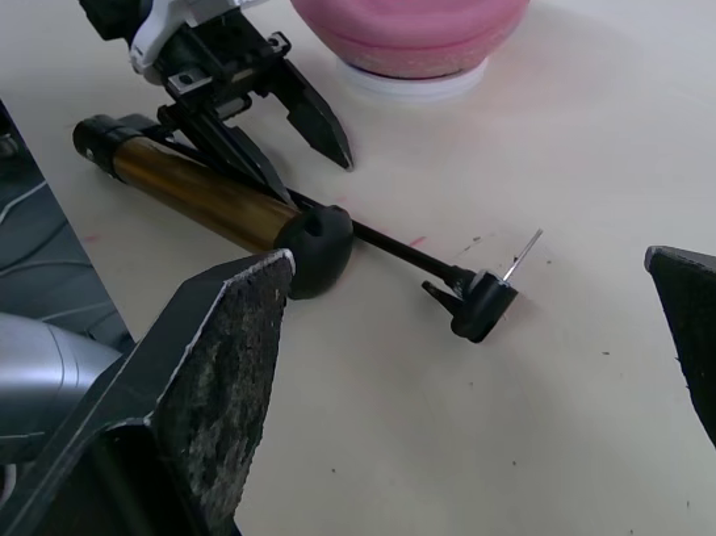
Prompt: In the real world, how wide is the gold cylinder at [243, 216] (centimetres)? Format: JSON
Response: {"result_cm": 2.6}

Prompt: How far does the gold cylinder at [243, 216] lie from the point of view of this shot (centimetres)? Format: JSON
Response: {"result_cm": 24.2}

